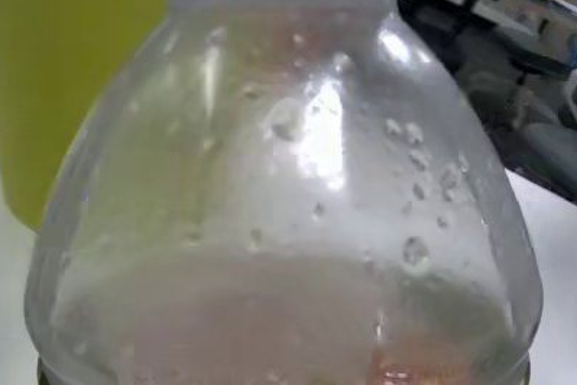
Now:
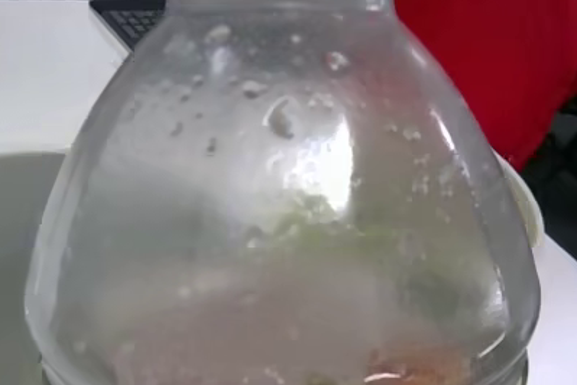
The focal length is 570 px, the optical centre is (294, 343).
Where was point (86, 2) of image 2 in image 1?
out of view
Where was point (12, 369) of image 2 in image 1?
out of view
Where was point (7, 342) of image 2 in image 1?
out of view
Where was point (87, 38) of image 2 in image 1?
out of view
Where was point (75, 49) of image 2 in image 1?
out of view
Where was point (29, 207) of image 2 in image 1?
out of view
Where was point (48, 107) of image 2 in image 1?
out of view
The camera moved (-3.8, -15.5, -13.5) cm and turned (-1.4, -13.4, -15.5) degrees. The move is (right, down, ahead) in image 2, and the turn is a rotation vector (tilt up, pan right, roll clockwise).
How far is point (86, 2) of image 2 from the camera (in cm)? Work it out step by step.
Same point in image 1: out of view, so can't triangulate
Estimated depth ≈ 89.3 cm
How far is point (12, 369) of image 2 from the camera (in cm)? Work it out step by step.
Same point in image 1: out of view, so can't triangulate
Estimated depth ≈ 41.2 cm
